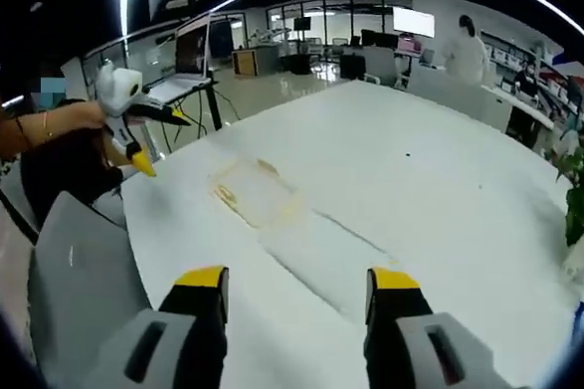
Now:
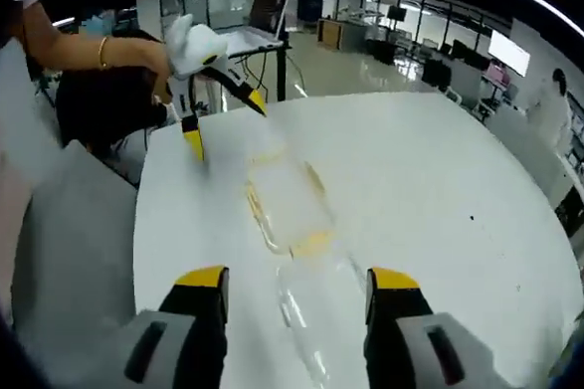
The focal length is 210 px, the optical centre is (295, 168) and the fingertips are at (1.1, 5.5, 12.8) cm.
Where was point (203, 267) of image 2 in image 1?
[202, 267]
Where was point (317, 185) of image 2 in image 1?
[271, 170]
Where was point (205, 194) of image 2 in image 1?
[181, 211]
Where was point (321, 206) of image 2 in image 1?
[280, 184]
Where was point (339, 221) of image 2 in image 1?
[299, 190]
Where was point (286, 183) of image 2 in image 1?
[246, 179]
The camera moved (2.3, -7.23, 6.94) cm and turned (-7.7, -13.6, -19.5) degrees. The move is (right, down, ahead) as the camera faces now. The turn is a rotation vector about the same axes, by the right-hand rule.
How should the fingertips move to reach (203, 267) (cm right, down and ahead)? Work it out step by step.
Same point in image 1: (202, 267)
Lens distortion: too large to triangulate
Estimated depth ≈ 23.7 cm
Right of the camera ≈ -12.1 cm
Down from the camera ≈ 13.1 cm
Offset = (right, down, depth) - fingertips = (-12.1, 13.1, 23.7) - (1.1, 5.5, 12.8) = (-13.2, 7.6, 10.9) cm
Would closing now pinch that exact spot? no
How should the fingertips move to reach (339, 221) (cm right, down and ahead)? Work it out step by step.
Same point in image 1: (299, 190)
Lens distortion: small
With the camera's turn undone = (299, 190) rotated by (7.7, 13.6, 19.5) degrees = (346, 171)
Parallax in y = 171 - 221 = -50 px
Pixels from centre = 171 - 168 = 3 px
Depth = (focal length * move down - pixels from centre * move ahead) / parallax = (210 * (-7.23) - 3 * 6.94) / (-50) = (-1518.3 - 20.82) / (-50) = -1539.12 / (-50) = 30.8 cm
Right of the camera ≈ 6.8 cm
Down from the camera ≈ 8.1 cm
Offset = (right, down, depth) - fingertips = (6.8, 8.1, 30.8) - (1.1, 5.5, 12.8) = (5.7, 2.6, 18.0) cm
Would closing now pinch that exact spot? no
